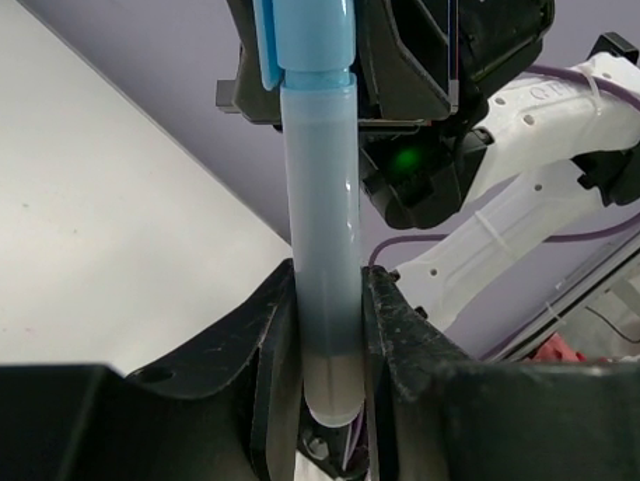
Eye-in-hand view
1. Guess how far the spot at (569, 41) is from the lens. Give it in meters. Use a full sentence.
The spot at (569, 41) is at a depth of 0.667 m.
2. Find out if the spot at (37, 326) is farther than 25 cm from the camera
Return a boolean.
true
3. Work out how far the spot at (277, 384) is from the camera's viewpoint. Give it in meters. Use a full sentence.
Along the camera's viewing axis, the spot at (277, 384) is 0.070 m out.
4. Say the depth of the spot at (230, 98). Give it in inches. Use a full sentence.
The spot at (230, 98) has a depth from the camera of 7.5 in.
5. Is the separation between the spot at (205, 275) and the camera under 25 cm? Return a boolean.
false
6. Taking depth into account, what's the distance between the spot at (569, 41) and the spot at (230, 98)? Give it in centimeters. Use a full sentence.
The vector from the spot at (569, 41) to the spot at (230, 98) has a length of 62.6 cm.
